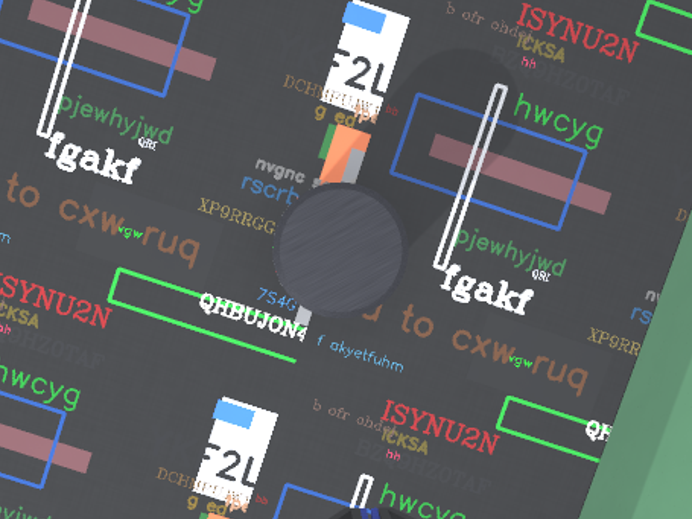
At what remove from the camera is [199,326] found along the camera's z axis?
0.477 metres

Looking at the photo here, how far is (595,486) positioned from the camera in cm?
104.3

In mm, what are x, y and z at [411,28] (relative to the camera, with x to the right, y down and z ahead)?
(44, -157, 484)

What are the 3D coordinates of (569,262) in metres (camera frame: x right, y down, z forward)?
(0.156, 0.003, 0.493)

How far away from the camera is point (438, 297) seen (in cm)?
48.7

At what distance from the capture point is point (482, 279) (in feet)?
1.604

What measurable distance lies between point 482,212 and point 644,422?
25.33 inches

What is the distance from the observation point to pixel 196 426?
1.568 ft

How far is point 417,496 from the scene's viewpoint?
48.8cm

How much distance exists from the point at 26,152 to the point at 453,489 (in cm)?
38.1

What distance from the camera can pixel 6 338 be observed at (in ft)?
1.538

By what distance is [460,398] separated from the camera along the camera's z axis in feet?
1.605

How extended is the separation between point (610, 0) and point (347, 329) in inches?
11.33

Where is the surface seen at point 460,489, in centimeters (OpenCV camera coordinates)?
(8.2, 16.4, 49.0)

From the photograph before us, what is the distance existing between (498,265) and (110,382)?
284 mm

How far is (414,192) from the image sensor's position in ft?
1.592
